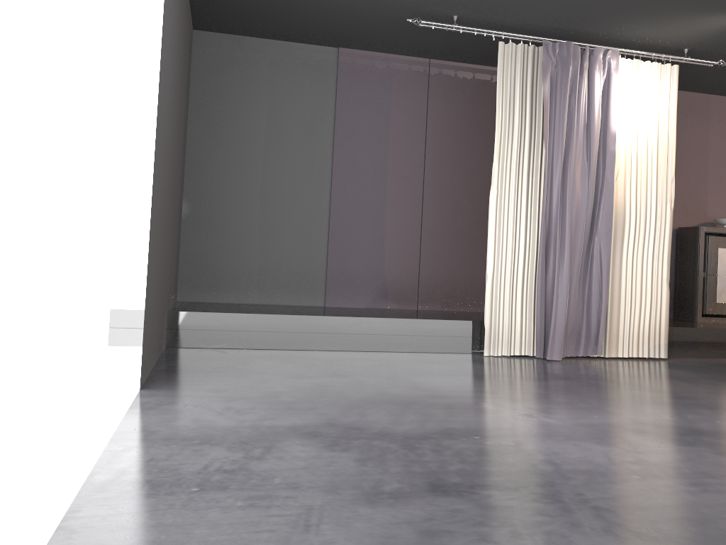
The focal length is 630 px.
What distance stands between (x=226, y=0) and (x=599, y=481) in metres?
4.79

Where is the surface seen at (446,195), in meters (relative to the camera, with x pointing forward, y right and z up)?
(6.78, 0.90, 0.50)

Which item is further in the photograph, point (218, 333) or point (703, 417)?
point (218, 333)

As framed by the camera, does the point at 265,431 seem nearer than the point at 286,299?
Yes

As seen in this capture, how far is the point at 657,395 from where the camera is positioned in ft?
13.8

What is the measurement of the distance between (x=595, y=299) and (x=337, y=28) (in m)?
3.50

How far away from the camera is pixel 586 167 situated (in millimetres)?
5687

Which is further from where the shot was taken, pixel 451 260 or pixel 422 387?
pixel 451 260

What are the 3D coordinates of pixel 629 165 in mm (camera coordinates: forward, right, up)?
(5959, 2526, 718)

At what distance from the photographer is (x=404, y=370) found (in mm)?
4651

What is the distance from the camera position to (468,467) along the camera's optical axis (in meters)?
2.50

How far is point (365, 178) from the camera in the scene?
21.6 feet

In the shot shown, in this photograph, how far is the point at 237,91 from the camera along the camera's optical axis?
634 centimetres

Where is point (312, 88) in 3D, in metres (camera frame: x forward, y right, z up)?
(6.50, -0.53, 1.58)

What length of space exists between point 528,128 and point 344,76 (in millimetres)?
2016

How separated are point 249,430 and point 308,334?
101 inches

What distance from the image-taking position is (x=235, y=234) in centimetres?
631

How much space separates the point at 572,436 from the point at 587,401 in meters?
0.92

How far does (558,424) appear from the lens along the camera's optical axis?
3.27 metres

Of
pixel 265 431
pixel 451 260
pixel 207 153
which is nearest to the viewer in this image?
pixel 265 431

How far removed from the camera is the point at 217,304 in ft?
19.8

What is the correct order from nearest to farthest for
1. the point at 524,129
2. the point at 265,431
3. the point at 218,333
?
the point at 265,431, the point at 218,333, the point at 524,129

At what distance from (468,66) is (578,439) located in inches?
189
